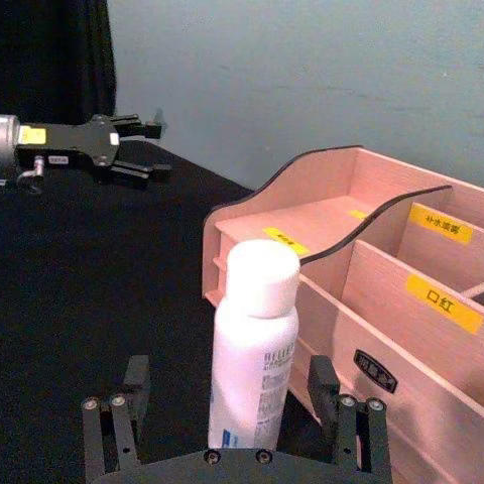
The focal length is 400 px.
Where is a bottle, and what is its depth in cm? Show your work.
Location: (257, 320)
Opposite edges: (214, 342), (294, 347)
Apparent size = sqrt((294 - 214)**2 + (347 - 342)**2) = 80 px
Actual size ~ 4.0 cm
Depth = focal length * actual size / apparent size = 400 * 4.0 / 80 = 20.0 cm
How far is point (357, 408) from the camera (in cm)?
13.6
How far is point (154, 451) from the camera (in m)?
0.256
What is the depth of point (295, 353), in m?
0.304
